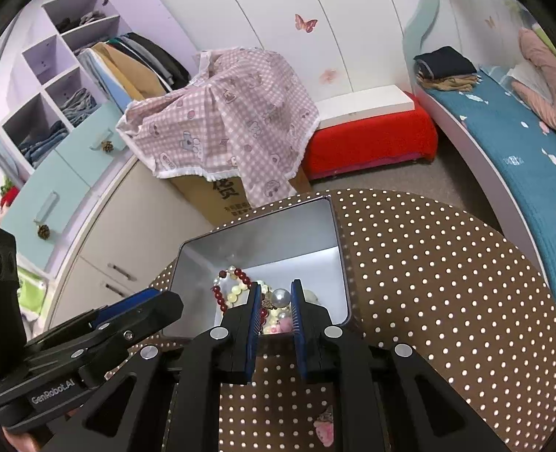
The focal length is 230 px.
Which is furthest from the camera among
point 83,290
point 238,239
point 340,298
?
point 83,290

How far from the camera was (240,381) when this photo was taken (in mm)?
62

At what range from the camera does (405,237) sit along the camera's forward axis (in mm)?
185

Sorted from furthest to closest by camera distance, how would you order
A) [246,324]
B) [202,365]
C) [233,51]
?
[233,51] > [246,324] > [202,365]

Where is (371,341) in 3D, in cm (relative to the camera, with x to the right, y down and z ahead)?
(7.2, 8.6, 14.6)

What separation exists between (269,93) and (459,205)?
3.325 ft

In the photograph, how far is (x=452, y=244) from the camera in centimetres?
15.8

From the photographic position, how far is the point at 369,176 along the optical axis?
1207 mm

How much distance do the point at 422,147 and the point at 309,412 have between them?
1.279 m

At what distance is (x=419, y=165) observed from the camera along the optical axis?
3.613ft

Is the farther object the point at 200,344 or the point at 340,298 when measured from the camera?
the point at 340,298

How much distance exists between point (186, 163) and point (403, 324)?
832 mm

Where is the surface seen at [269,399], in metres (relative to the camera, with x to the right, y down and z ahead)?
(-0.006, 0.140, 0.146)

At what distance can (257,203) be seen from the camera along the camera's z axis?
718 mm

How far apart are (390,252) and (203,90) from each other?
0.661m

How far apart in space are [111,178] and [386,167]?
1403 mm

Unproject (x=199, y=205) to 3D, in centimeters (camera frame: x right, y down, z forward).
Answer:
(-37.4, -9.9, 103.7)

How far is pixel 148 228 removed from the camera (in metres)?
0.801

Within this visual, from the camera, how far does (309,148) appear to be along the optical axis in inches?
44.05

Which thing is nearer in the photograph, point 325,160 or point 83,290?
point 83,290

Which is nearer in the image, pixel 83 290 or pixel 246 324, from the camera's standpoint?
pixel 246 324

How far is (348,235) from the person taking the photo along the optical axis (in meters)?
0.215

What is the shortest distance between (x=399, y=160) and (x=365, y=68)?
1.917 feet
